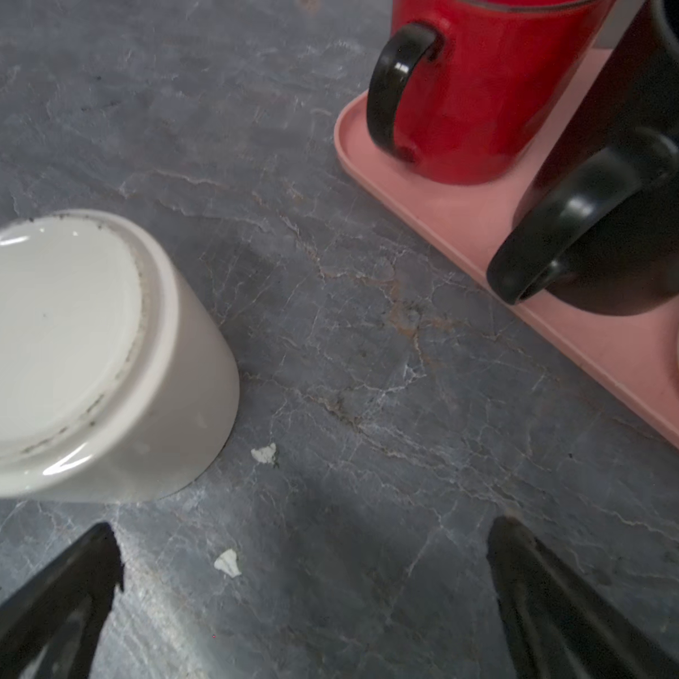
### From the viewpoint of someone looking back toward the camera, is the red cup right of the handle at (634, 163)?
yes

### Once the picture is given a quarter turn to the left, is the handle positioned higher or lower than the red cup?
higher

